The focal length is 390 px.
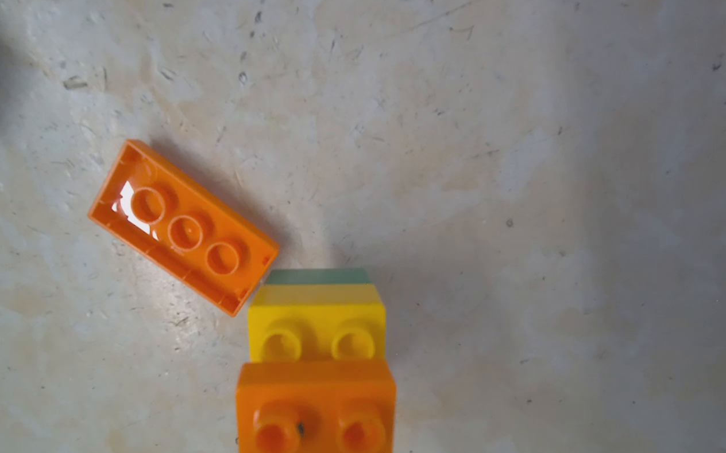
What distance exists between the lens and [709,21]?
15.8cm

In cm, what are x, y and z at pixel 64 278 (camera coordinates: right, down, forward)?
(-12.5, 2.0, 14.7)

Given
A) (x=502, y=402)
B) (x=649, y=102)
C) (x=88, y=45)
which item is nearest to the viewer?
(x=88, y=45)

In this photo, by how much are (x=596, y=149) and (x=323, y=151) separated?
0.340 ft

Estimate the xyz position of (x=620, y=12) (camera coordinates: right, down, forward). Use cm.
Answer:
(8.7, -6.7, 15.3)

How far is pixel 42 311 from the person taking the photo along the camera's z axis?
0.487 feet

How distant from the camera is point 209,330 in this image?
0.159 m

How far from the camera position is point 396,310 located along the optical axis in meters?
0.166

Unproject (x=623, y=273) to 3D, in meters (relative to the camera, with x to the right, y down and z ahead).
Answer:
(0.107, 0.020, 0.174)

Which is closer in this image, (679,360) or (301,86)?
(301,86)

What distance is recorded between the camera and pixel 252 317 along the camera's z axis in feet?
0.267

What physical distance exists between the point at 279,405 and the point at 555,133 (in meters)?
0.140

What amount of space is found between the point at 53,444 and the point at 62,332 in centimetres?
5.8

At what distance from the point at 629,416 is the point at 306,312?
18.6cm

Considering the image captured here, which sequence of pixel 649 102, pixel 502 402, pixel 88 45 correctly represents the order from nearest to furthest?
1. pixel 88 45
2. pixel 649 102
3. pixel 502 402

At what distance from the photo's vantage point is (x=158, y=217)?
13.6 cm

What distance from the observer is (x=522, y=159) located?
160 mm

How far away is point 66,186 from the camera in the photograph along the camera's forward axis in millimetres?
141

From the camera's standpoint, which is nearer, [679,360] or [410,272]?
[410,272]

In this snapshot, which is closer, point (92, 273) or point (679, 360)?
point (92, 273)

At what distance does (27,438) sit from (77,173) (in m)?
0.126

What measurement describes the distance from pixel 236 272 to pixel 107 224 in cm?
4.9

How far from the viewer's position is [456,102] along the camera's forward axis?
0.152 meters
